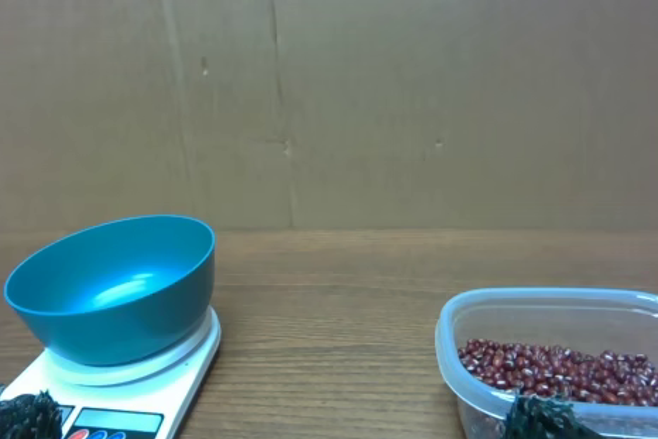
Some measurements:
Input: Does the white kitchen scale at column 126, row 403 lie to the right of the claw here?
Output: no
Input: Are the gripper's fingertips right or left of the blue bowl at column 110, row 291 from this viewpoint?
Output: right
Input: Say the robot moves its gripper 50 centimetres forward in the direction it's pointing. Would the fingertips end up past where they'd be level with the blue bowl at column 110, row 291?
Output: yes
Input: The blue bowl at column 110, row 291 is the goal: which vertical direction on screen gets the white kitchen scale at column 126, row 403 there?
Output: up
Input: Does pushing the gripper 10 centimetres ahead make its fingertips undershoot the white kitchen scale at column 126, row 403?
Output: yes
